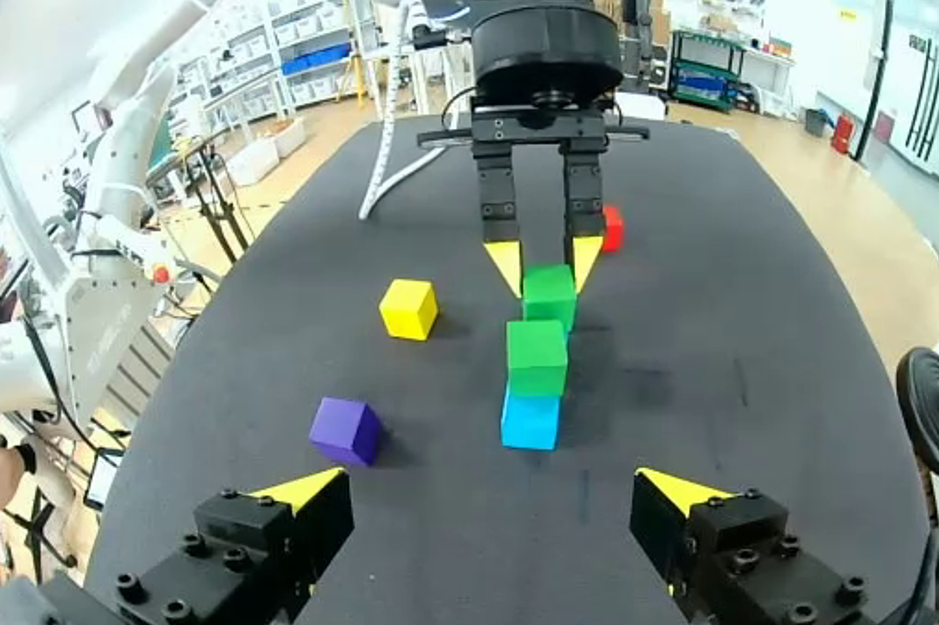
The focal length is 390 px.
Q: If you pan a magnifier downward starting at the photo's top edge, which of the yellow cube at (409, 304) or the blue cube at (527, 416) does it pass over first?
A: The yellow cube
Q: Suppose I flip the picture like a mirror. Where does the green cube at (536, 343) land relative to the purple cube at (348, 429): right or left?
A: Left
